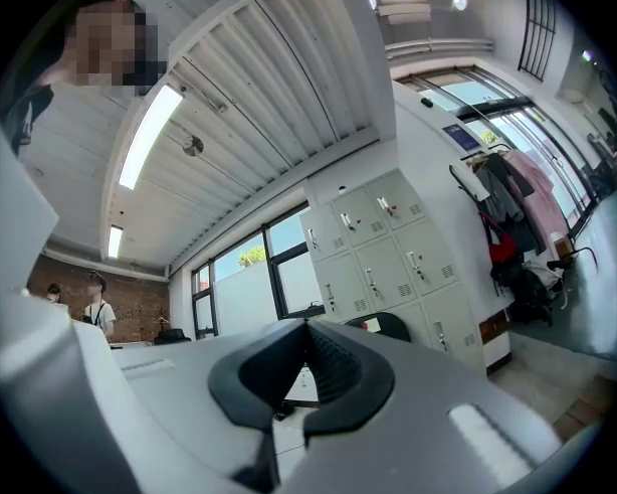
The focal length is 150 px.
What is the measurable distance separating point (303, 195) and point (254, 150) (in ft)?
2.888

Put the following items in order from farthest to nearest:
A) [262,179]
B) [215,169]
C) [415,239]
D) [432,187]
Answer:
[262,179] > [215,169] > [432,187] > [415,239]

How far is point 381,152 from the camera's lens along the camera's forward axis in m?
1.549

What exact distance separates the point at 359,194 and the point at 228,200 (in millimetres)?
1982

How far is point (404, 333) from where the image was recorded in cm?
68.1

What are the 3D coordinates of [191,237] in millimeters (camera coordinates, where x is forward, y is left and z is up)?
(2616, 2368, 175)

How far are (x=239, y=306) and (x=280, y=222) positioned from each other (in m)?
1.542

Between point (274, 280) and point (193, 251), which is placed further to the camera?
point (193, 251)

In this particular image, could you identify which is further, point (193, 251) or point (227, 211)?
point (193, 251)

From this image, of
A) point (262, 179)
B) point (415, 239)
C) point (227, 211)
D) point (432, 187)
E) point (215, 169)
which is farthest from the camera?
point (227, 211)

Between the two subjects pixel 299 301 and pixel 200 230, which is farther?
pixel 200 230

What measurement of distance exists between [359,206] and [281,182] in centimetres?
133.1

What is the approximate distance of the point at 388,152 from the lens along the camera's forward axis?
59.29 inches

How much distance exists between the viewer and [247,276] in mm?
2372

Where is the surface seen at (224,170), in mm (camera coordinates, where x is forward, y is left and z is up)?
(1664, 1072, 972)

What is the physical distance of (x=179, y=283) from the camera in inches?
116.65

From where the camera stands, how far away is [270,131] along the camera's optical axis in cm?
140.9

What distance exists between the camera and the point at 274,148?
1.619 meters

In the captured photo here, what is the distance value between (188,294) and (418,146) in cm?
496.9

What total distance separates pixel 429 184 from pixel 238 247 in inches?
118.11

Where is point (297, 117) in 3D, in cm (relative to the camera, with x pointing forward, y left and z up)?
(133.6, 11.5, 140.6)

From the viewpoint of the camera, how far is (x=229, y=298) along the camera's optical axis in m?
2.454

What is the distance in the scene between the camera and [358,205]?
1.053 meters
